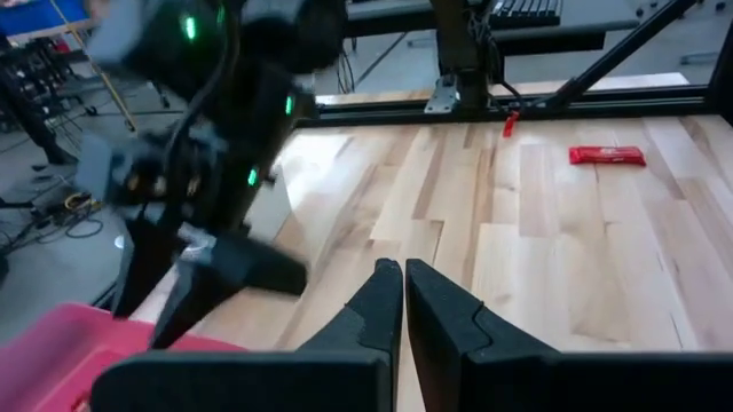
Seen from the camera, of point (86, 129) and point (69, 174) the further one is point (86, 129).
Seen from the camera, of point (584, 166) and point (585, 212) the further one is point (584, 166).
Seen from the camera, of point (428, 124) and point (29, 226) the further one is point (29, 226).
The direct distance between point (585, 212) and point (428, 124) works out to one foot.
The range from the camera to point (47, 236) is eight feet.
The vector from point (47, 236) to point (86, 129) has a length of six feet.
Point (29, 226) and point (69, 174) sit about two feet from each other.
